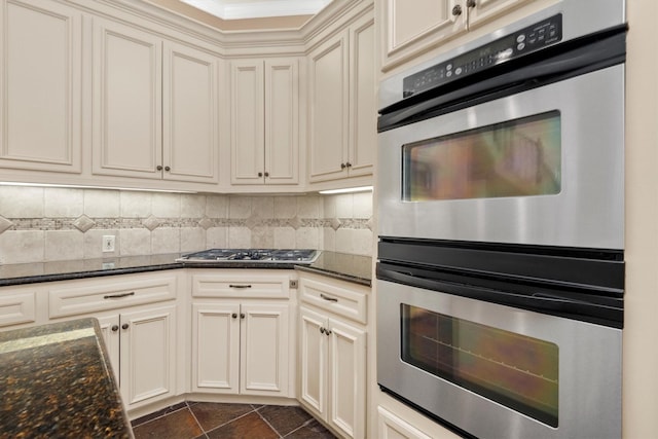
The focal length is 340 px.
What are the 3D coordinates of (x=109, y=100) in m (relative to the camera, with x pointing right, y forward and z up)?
(-1.26, 1.98, 0.69)

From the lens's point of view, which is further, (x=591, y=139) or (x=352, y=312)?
(x=352, y=312)

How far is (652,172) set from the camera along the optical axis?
2.13ft

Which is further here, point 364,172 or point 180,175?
point 180,175

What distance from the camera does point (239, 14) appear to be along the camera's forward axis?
8.92 feet

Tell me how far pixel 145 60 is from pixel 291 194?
1.26 meters

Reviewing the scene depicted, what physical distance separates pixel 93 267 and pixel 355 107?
1659mm

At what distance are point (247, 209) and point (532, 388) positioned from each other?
2.27 m

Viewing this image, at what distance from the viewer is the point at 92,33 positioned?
6.28 ft

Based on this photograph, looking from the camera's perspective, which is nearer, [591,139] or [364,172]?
[591,139]

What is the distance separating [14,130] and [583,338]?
243cm

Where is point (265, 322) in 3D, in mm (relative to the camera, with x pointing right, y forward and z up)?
(-370, 2012, -602)

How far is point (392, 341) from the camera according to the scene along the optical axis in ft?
3.83

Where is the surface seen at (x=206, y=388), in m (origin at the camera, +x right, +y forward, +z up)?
(-0.73, 2.04, -1.00)

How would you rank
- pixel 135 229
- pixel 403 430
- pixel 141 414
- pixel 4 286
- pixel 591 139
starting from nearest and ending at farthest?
pixel 591 139 → pixel 403 430 → pixel 4 286 → pixel 141 414 → pixel 135 229

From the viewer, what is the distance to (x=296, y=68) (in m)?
2.31

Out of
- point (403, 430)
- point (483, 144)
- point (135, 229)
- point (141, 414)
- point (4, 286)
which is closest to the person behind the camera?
point (483, 144)

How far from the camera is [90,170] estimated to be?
1933 mm

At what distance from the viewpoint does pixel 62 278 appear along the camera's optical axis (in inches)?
64.6

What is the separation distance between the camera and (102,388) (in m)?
0.50

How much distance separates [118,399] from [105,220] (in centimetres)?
216

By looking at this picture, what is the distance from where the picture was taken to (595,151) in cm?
70

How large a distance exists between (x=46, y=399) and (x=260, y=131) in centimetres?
207
